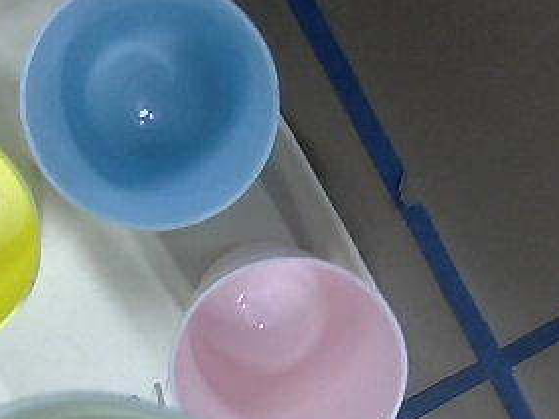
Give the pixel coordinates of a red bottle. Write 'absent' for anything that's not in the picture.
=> absent
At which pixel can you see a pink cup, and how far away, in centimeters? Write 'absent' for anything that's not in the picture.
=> <289, 366>, 36.1 cm
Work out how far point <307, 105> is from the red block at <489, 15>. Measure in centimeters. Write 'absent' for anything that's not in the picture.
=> absent
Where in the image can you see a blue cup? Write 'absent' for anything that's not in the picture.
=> <147, 97>
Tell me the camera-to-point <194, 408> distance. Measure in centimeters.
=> 29.7 cm
